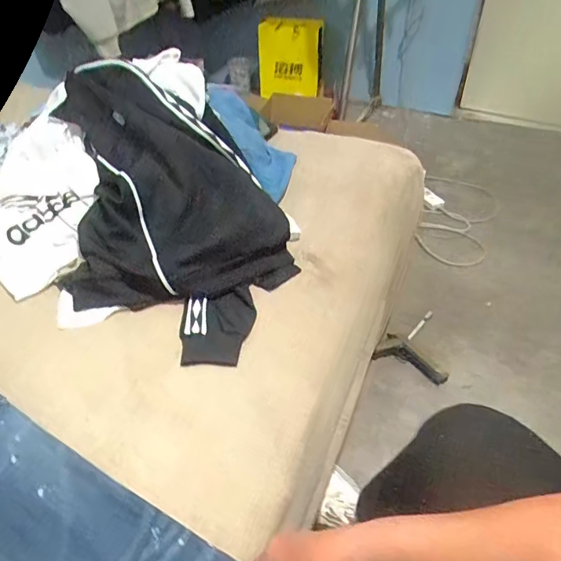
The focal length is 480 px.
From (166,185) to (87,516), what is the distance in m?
0.524

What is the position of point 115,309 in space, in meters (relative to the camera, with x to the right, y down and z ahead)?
(-0.254, 0.044, 0.733)

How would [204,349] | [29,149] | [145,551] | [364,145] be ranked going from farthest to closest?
[364,145] > [29,149] > [204,349] > [145,551]

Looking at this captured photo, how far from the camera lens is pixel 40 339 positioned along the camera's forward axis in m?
0.715

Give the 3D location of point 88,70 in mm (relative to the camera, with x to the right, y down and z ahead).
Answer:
(-343, -375, 853)

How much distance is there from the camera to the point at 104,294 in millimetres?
744

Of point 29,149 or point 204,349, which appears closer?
point 204,349

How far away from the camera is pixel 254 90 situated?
71.69 inches

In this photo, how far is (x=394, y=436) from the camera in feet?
3.191

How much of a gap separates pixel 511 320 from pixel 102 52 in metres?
1.418

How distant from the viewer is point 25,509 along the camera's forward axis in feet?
1.613

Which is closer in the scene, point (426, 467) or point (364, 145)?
point (426, 467)

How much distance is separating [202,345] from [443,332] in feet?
2.057

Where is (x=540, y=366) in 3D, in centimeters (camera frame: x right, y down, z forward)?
(55.8, 18.4, 102.3)

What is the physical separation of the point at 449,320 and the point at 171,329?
0.685m

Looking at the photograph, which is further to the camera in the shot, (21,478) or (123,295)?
(123,295)

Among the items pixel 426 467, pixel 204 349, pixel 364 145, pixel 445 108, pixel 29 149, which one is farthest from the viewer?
pixel 445 108

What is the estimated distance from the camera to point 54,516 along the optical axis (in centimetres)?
48.9

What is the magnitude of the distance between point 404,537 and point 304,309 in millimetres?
410

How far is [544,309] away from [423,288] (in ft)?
0.966

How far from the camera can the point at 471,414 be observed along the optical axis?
49.2 centimetres

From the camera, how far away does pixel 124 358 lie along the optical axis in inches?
26.98

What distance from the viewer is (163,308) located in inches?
28.89
